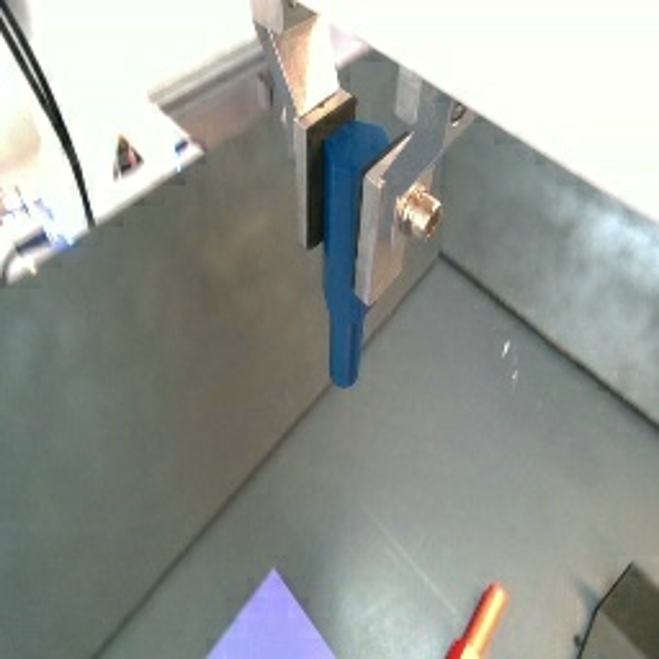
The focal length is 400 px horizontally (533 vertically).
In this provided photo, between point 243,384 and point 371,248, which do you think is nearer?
point 371,248

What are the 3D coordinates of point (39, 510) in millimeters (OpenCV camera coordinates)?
(-200, 95, 283)

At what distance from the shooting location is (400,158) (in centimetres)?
11.0

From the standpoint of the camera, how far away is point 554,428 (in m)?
0.414

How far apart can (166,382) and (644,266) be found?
47.7 centimetres

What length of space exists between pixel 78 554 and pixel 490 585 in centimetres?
32.3

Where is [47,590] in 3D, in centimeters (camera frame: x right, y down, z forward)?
(-19.7, 13.9, 28.6)

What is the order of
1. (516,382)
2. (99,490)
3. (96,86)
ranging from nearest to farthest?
(99,490)
(96,86)
(516,382)

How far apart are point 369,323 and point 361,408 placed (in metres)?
0.076

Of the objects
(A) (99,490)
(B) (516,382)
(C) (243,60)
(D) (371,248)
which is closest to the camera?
(D) (371,248)

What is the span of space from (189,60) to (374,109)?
50.7 cm

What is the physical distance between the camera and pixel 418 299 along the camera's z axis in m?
0.494

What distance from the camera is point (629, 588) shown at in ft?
1.043

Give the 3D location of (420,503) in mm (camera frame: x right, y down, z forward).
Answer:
(92, 119, 374)

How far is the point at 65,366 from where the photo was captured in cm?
28.9

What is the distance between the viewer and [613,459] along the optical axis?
40.0 cm

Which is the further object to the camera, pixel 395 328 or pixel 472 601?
pixel 395 328

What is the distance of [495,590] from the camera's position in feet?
1.064

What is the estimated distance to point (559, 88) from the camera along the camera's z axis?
0.060 m

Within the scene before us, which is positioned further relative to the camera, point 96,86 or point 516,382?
point 516,382

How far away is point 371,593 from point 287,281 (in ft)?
0.730

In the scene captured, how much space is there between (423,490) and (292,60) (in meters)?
0.329

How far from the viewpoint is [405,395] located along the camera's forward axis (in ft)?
1.408
